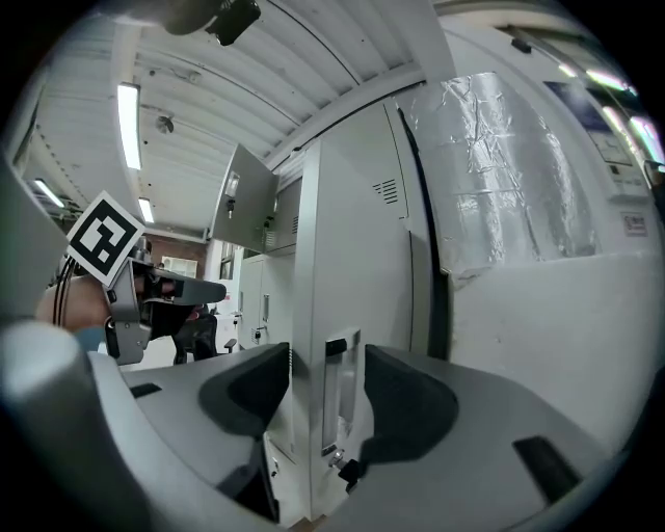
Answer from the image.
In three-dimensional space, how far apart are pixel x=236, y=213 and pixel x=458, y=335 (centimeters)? 69.3
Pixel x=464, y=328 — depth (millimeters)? 166
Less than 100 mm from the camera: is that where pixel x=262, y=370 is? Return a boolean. true
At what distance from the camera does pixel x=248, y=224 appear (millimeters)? 575
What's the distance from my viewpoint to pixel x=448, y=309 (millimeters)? 274
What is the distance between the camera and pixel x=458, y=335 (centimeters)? 17.1
